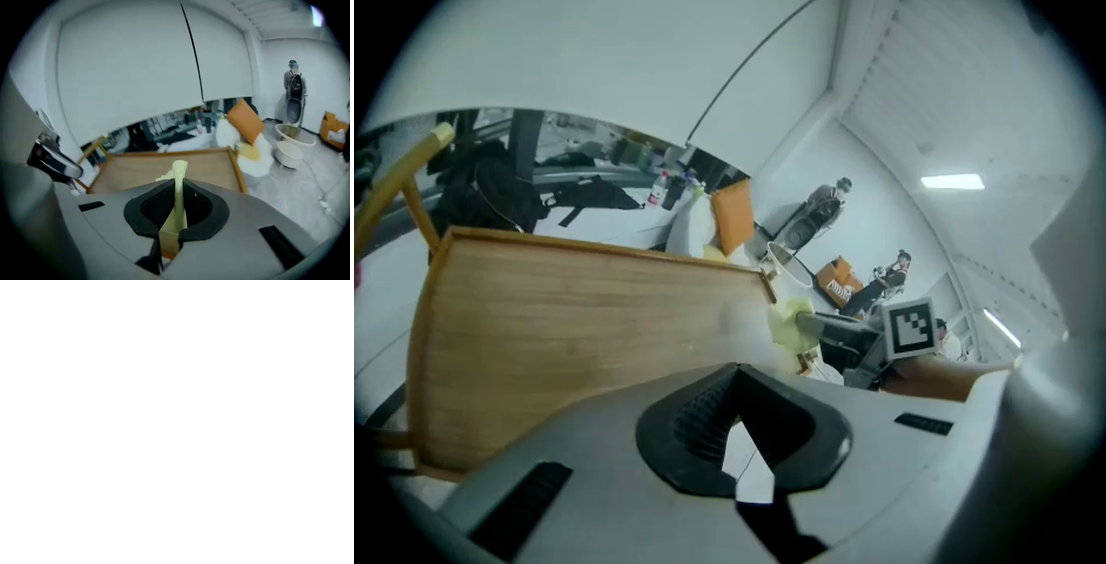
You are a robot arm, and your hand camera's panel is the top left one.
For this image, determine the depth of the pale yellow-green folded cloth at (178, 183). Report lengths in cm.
10.2
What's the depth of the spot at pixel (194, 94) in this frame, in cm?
98.1
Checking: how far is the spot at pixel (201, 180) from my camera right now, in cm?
20.5
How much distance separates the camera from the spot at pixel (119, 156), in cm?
42.7
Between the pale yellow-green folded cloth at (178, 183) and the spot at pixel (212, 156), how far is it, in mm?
192
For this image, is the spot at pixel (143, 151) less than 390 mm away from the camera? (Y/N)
N
